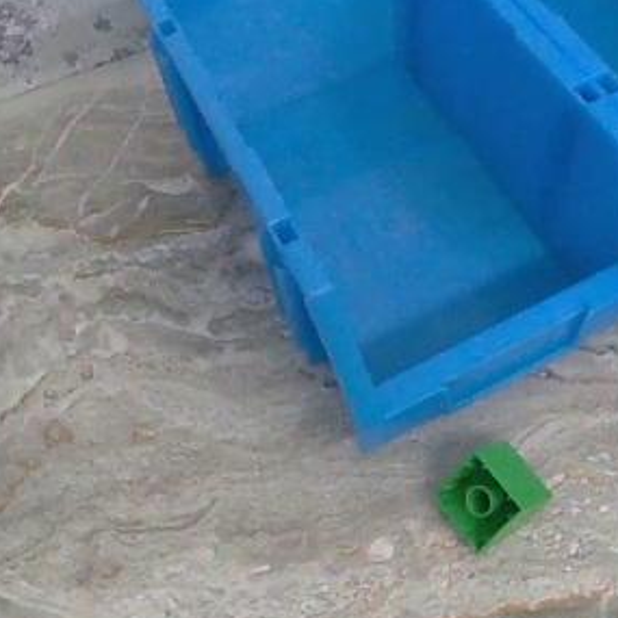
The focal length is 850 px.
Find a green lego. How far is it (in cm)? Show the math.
Location: (491, 493)
Opposite edges: (453, 525), (526, 464)
Size in the image = sqrt((526 - 453)**2 + (525 - 464)**2) = 95 px
Actual size ~ 4.1 cm
Depth = focal length * actual size / size in the image = 850 * 4.1 / 95 = 36.7 cm
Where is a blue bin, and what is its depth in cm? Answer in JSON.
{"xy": [515, 94], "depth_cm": 40.9}
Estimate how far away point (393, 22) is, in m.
0.499
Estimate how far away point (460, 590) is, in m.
0.361
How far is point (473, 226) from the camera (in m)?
0.456
